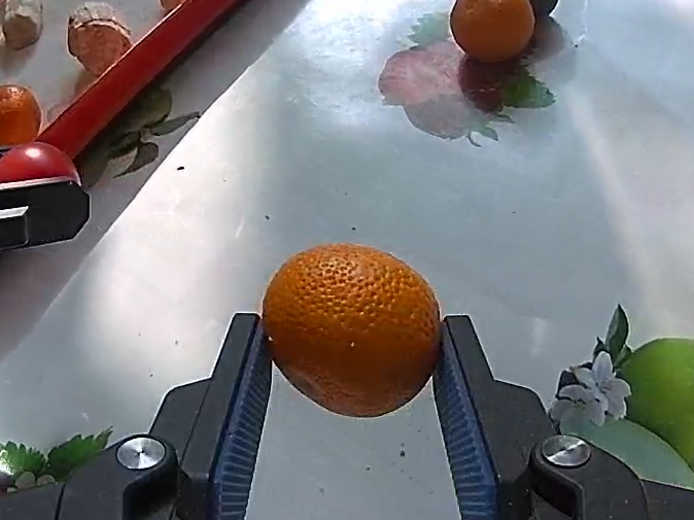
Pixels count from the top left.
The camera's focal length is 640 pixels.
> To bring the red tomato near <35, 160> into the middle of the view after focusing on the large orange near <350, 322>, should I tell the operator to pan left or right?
Left
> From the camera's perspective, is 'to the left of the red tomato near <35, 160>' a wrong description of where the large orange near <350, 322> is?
Yes
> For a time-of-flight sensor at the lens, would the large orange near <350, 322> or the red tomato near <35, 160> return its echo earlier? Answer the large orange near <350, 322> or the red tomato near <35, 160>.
The large orange
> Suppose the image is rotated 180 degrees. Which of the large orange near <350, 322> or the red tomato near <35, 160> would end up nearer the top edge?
The large orange
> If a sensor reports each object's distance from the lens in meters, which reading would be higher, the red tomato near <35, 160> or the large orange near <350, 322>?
The red tomato
